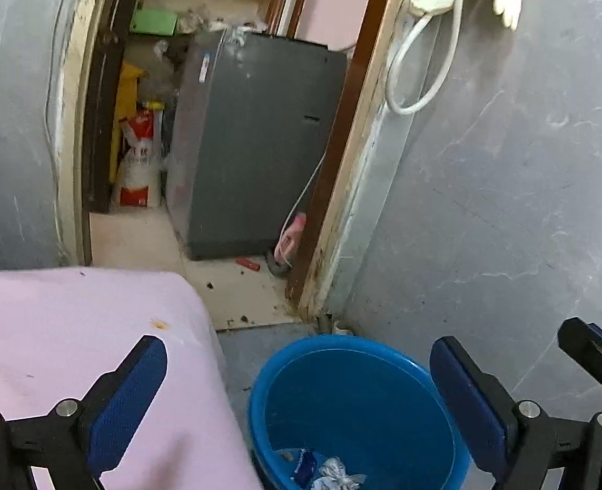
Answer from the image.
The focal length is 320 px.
* **the point at (260, 248) depth (centimetres):** 132
* **viewer distance to the point at (318, 45) (centimetres):** 98
* **depth order the point at (376, 289) vs the point at (237, 221) - farther:** point at (237, 221)
* **camera range to the point at (242, 169) (centimetres):** 109
* **the point at (209, 121) depth value (centimetres):** 95
* **viewer distance to the point at (258, 75) (centimetres):** 94
* **line length the point at (376, 289) to the point at (318, 45) (centimetres):** 85
